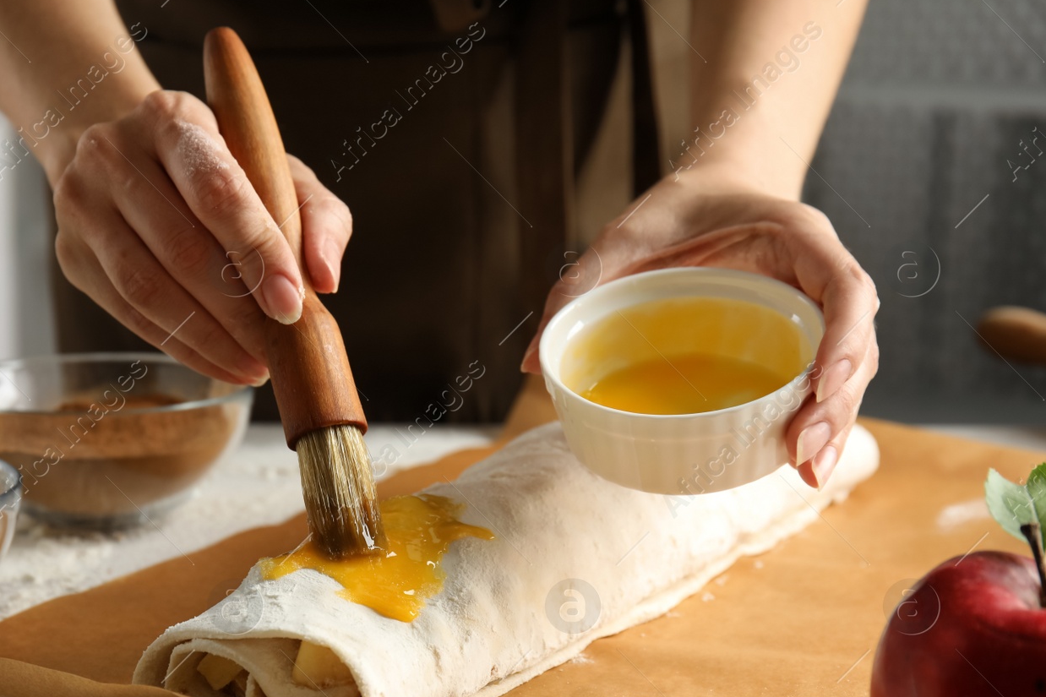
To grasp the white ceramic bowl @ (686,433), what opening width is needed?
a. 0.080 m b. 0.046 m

a

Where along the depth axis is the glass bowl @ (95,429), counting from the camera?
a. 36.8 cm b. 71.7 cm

b

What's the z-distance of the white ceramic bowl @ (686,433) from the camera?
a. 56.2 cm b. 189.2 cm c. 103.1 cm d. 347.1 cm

a

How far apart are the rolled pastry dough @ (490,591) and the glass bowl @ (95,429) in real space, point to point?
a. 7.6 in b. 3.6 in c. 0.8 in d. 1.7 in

a

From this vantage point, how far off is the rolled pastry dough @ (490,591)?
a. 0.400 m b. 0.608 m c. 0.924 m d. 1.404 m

b

